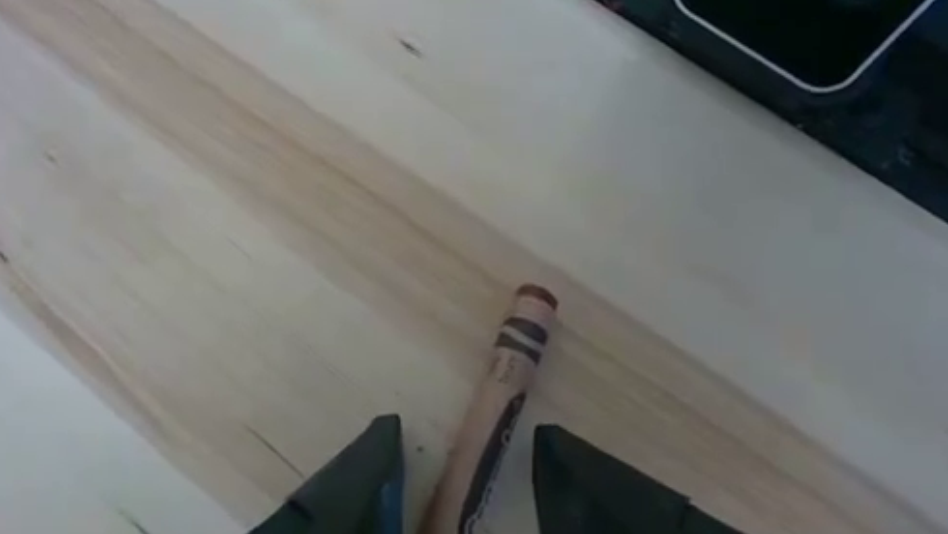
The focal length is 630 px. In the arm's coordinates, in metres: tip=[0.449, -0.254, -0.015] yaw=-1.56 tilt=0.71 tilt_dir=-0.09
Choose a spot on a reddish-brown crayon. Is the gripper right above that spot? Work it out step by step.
Reddish-brown crayon: at (492, 432)
Where the gripper would land: (471, 451)
Gap right in the image: about 0.000 m
Gap up in the image: about 0.000 m
Image right, in the arm's axes = (cos(yaw), sin(yaw)) = (cos(-1.56), sin(-1.56)) = (0.011, -1.000)
Image up, in the arm's axes = (-sin(yaw), cos(yaw)) = (1.000, 0.011)
Move = gap right * image right + gap up * image up = 0.000 * (0.011, -1.000) + 0.000 * (1.000, 0.011) = (0.000, 0.000) m
Target = tip + move = (0.449, -0.254) + (0.000, 0.000) = (0.449, -0.254) m
Distance to move = sqrt(0.000^2 + 0.000^2) = 0.000 m
Lined up (within 0.02 m)? 0.000 < 0.02, so yes
